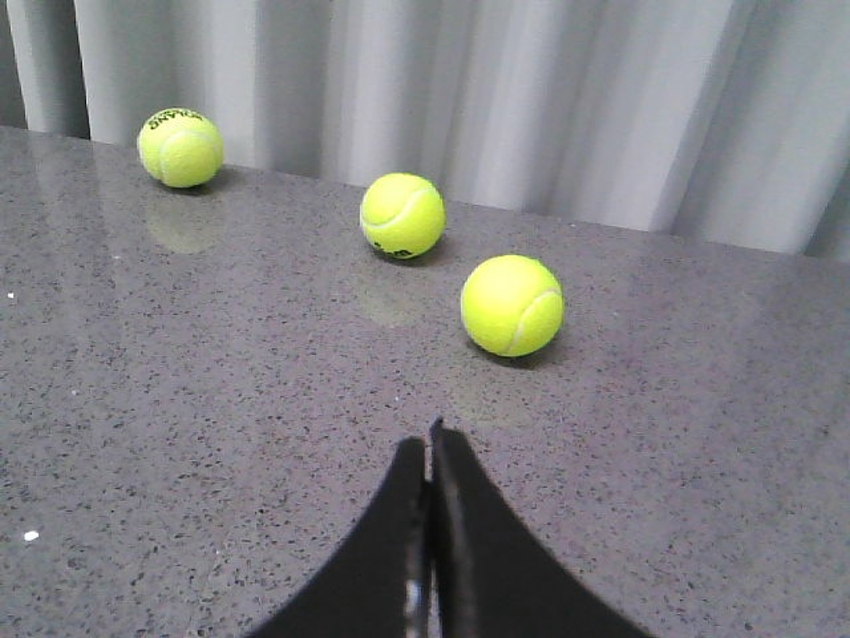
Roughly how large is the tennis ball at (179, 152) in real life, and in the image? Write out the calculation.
Actual span ≈ 6.5 cm
Edge pixels: (179, 108), (179, 186)
Span in the image = 186 − 108 = 78 px
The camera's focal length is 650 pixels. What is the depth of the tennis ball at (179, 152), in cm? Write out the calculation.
Depth = focal length × actual span ÷ span in the image = 650 × 6.5 ÷ 78 = 54.2 cm
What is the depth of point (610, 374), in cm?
43.6
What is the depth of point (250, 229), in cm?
53.6
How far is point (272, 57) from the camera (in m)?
0.592
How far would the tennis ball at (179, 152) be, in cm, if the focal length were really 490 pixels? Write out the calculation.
Depth = focal length × actual span ÷ span in the image = 490 × 6.5 ÷ 78 = 40.8 cm
